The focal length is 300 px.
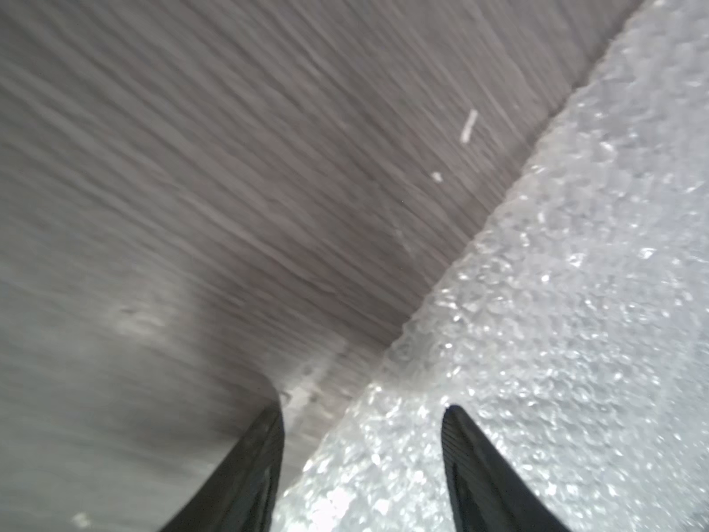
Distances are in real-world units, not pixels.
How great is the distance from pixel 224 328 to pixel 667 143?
0.169m

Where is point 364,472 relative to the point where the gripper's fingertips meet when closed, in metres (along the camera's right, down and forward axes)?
(0.004, 0.024, 0.017)

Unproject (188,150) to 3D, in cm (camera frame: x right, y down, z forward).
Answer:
(-4.0, -2.6, 7.1)

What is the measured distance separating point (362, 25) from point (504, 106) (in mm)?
50

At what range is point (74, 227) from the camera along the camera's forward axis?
0.222 ft

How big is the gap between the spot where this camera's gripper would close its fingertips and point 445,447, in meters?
0.029

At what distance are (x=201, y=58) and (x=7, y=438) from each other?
0.099 meters

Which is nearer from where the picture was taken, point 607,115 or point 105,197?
point 105,197

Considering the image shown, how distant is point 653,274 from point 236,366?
171mm

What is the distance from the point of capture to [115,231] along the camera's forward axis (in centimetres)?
7.1

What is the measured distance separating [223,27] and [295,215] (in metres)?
0.043

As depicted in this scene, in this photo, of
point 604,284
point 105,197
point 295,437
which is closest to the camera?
point 105,197

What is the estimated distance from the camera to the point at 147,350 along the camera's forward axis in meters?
0.079

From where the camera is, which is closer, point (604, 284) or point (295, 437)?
point (295, 437)

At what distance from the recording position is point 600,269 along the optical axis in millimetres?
118

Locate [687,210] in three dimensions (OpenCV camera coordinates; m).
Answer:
(0.140, -0.022, 0.124)

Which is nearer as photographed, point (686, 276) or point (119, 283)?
point (119, 283)

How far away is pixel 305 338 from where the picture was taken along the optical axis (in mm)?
93

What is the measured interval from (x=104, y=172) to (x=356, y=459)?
0.368ft

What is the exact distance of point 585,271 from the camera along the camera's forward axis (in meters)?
0.116

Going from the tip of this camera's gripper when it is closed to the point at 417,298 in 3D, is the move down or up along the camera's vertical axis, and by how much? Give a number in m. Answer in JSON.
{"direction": "up", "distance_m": 0.038}

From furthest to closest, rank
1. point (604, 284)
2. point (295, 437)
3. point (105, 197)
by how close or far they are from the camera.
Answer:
1. point (604, 284)
2. point (295, 437)
3. point (105, 197)

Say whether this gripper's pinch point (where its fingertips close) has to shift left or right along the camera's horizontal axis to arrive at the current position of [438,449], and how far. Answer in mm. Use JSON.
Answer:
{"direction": "right", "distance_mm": 33}

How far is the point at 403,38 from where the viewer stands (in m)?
0.078

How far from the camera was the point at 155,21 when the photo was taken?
0.205ft

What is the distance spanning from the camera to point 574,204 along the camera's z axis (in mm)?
107

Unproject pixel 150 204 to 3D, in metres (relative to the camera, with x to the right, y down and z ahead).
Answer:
(-0.049, -0.014, 0.071)
